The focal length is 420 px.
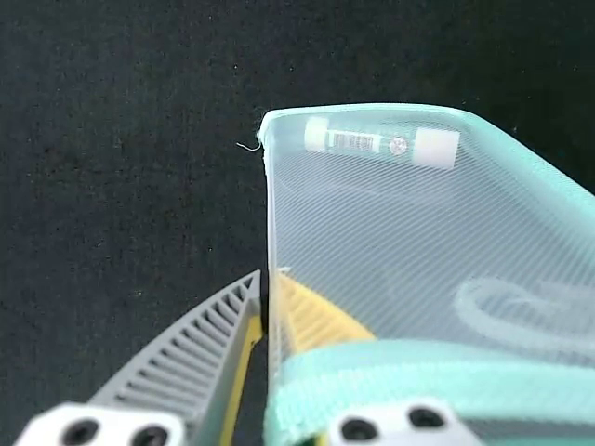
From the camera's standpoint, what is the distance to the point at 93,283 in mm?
269

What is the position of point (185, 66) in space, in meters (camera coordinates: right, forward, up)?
(-0.072, 0.271, 0.100)

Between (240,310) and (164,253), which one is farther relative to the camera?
(164,253)

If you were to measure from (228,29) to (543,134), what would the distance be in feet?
0.669

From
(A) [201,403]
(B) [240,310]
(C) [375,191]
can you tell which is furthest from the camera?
(C) [375,191]

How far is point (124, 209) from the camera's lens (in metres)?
0.270

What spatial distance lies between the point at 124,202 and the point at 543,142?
0.853 feet

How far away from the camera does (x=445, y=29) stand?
258 millimetres

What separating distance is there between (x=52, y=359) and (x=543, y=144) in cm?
33.1

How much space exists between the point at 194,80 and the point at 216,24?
0.126 ft

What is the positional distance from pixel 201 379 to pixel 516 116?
0.788 feet

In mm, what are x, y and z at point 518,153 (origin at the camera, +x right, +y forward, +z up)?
(117, 223, 36)

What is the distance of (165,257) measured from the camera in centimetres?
26.6

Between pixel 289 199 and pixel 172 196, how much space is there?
8.1 cm

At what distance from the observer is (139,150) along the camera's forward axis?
0.271 m

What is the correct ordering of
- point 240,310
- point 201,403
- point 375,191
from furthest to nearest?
point 375,191 > point 240,310 > point 201,403

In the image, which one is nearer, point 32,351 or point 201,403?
point 201,403

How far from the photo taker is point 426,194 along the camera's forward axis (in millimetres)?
232

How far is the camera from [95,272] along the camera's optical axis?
0.883 feet

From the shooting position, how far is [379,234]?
0.224 m

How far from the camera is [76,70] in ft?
0.910

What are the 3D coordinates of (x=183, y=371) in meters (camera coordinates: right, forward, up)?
(-0.026, 0.096, -0.034)

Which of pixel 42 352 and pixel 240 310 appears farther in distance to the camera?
pixel 42 352
